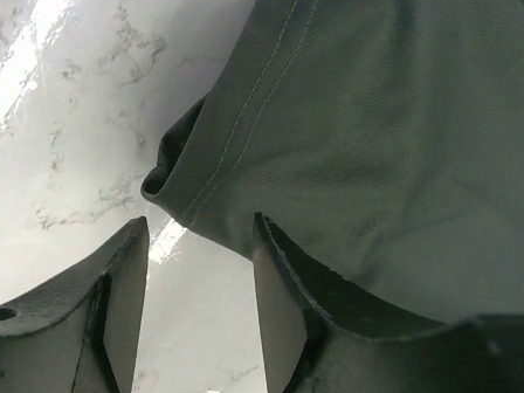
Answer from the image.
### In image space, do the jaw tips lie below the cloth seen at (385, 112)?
yes

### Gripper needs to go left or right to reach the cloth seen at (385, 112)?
right

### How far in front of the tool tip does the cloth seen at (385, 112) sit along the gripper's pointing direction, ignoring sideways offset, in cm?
4.3

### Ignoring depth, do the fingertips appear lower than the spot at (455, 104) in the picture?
yes

